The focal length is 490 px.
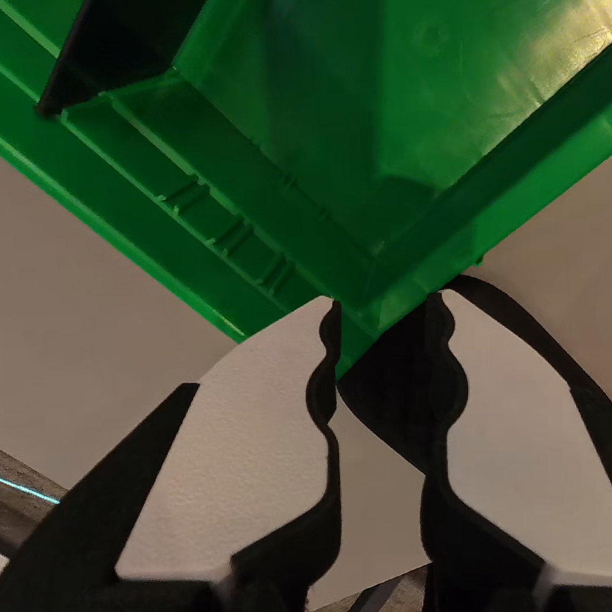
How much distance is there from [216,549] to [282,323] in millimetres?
56

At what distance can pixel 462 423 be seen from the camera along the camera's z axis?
0.264 feet

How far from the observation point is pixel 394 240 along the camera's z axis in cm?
24.7

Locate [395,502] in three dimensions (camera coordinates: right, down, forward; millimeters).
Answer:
(72, 153, 363)

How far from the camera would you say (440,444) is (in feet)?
0.253

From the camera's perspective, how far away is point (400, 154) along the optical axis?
0.226 meters

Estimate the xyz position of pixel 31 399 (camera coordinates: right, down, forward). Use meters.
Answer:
(-0.205, 0.075, 0.420)

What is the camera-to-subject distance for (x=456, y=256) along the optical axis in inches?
7.62

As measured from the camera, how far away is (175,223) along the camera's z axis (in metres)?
0.192

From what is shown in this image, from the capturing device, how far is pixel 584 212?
216 millimetres

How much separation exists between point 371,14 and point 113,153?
11.4cm

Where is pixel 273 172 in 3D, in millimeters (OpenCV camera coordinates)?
(-12, -62, 244)

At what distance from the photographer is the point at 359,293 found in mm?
230

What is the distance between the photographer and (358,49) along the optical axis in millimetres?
211
